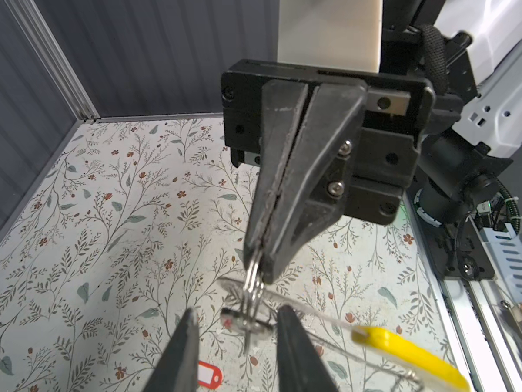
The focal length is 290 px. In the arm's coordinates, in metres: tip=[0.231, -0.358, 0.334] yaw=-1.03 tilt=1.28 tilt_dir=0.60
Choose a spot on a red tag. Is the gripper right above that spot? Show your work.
Red tag: pixel (208, 374)
Where the gripper would land: below the image
Offset right in the image: about -0.088 m
Offset up in the image: about 0.053 m
Image right, in the arm's axes = (cos(yaw), sin(yaw)) = (cos(-1.03), sin(-1.03)) = (0.515, -0.857)
Image up, in the arm's axes = (-sin(yaw), cos(yaw)) = (0.857, 0.515)
Move = offset right * image right + offset up * image up = -0.088 * (0.515, -0.857) + 0.053 * (0.857, 0.515) = (0.000, 0.103) m
Goal = tip + move = (0.231, -0.358) + (0.000, 0.103) = (0.231, -0.255) m
Length of the move = sqrt(0.000^2 + 0.103^2) = 0.103 m
Lined up (within 0.02 m)? 0.103 >= 0.02, so no
